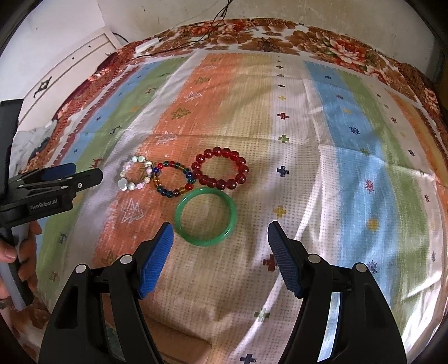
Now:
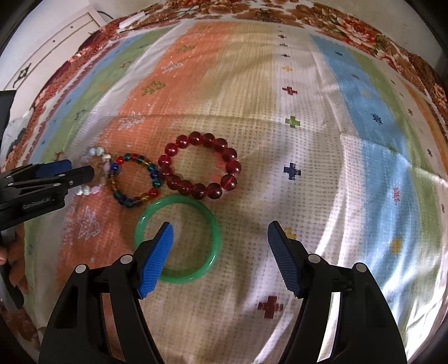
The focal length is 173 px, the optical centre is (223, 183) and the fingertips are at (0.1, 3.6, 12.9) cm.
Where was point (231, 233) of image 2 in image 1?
[243, 210]
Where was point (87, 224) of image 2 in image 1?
[130, 211]
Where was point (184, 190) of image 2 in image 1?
[211, 184]
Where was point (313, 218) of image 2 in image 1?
[297, 199]
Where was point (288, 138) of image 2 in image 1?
[280, 150]
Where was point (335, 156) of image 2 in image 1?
[313, 160]
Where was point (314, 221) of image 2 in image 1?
[298, 201]
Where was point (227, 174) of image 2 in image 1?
[239, 173]
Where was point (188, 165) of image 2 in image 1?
[212, 169]
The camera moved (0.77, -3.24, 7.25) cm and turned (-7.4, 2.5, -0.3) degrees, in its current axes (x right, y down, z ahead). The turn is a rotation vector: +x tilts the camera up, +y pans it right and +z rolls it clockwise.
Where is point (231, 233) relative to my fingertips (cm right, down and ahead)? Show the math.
Same point in image 1: (243, 210)
Lens distortion: small
Without the rotation = (243, 210) rotated by (7.4, -2.5, 0.3) degrees = (235, 187)
Disparity in y = 187 − 233 = -46 px
Pixels from centre = 187 − 183 = 4 px
Depth = (focal length × move down − pixels from centre × move ahead) ÷ disparity = (173 × (-3.24) − 4 × 7.25) ÷ (-46) = (-560.52 − 29) ÷ (-46) = -589.52 ÷ (-46) = 12.8 cm
Right of the camera = (x − centre x) × depth ÷ focal length = (231 − 223) × 12.8 ÷ 173 = 0.6 cm
Down from the camera = (y − centre y) × depth ÷ focal length = (233 − 183) × 12.8 ÷ 173 = 3.7 cm
From the fingertips = (right, down, depth) − fingertips = (0.6, 3.7, 12.8) − (0.1, 3.6, 12.9) = (0.5, 0.1, -0.1) cm
Is that point where the fingertips would close? yes
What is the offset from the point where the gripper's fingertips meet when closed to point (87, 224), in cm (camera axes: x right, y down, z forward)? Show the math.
Same point in image 1: (130, 211)
Lens distortion: too large to triangulate
Depth by eye ≈ 13.8 cm
Right of the camera ≈ -14.6 cm
Down from the camera ≈ 4.4 cm
From the fingertips = (right, down, depth) − fingertips = (-14.6, 4.4, 13.8) − (0.1, 3.6, 12.9) = (-14.7, 0.8, 0.9) cm
Is that point where the fingertips would close? no
